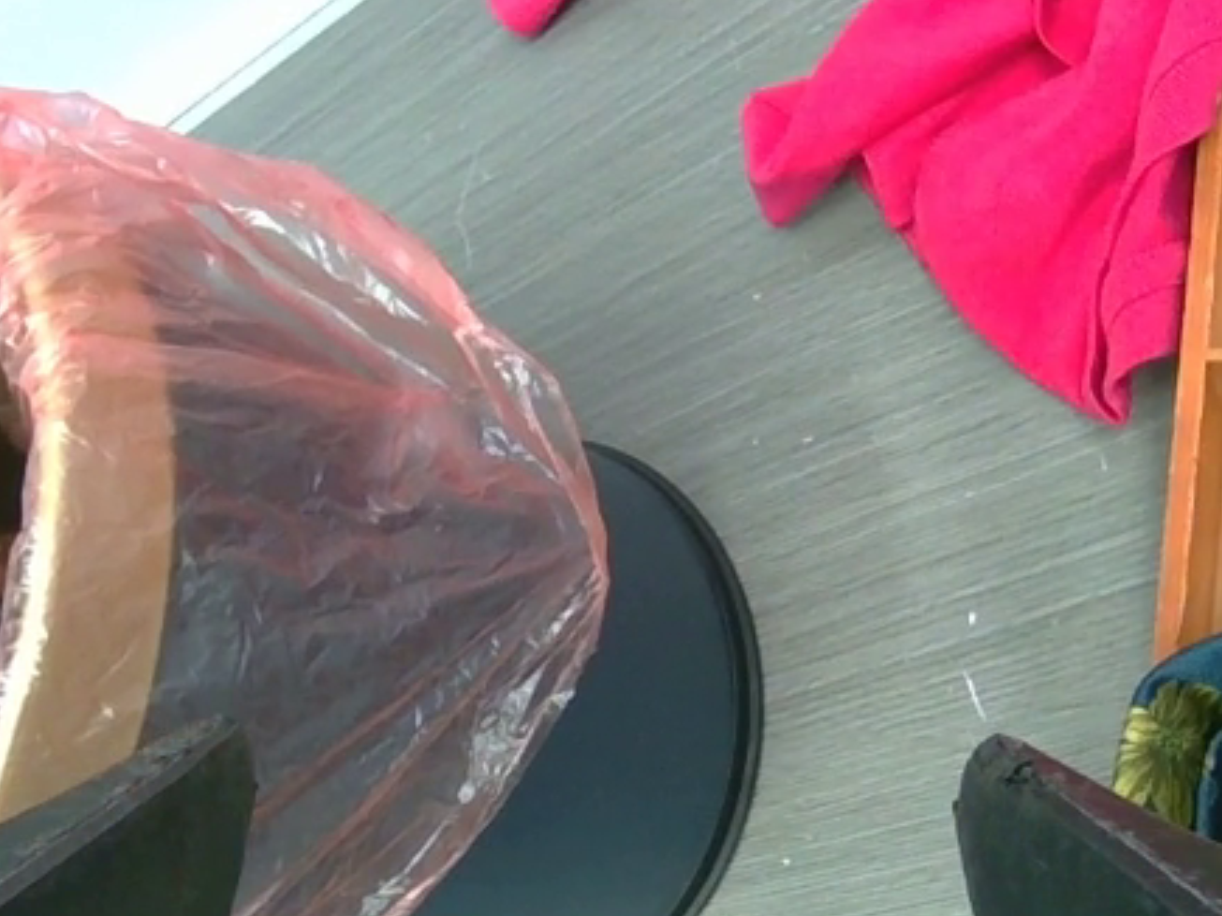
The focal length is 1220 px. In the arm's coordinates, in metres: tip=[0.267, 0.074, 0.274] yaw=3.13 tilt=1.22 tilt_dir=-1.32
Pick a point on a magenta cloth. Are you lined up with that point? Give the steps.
Magenta cloth: at (1012, 91)
Where the gripper would land, going straight down: (1113, 863)
Offset right in the image ≈ -0.001 m
Offset up in the image ≈ 0.250 m
Image right, in the arm's axes = (cos(yaw), sin(yaw)) = (cos(3.13), sin(3.13)) = (-1.000, 0.012)
Image up, in the arm's axes = (-sin(yaw), cos(yaw)) = (-0.012, -1.000)
Move = offset right · image right + offset up · image up = -0.001 · (-1.000, 0.012) + 0.250 · (-0.012, -1.000) = (-0.002, -0.250) m
Target = tip + move = (0.267, 0.074) + (-0.002, -0.250) = (0.265, -0.176) m
Distance to move = √((-0.002)² + (-0.250)²) = 0.250 m
Lined up (within 0.02 m)? 0.250 ≥ 0.02, so no
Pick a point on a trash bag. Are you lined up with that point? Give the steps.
Trash bag: at (119, 470)
Where the gripper would land, going straight down: (1113, 863)
Offset right in the image ≈ -0.110 m
Offset up in the image ≈ 0.063 m
Image right, in the arm's axes = (cos(yaw), sin(yaw)) = (cos(3.13), sin(3.13)) = (-1.000, 0.012)
Image up, in the arm's axes = (-sin(yaw), cos(yaw)) = (-0.012, -1.000)
Move = offset right · image right + offset up · image up = -0.110 · (-1.000, 0.012) + 0.063 · (-0.012, -1.000) = (0.109, -0.064) m
Target = tip + move = (0.267, 0.074) + (0.109, -0.064) = (0.376, 0.010) m
Distance to move = √(0.109² + (-0.064)²) = 0.126 m
Lined up (within 0.02 m)? 0.126 ≥ 0.02, so no
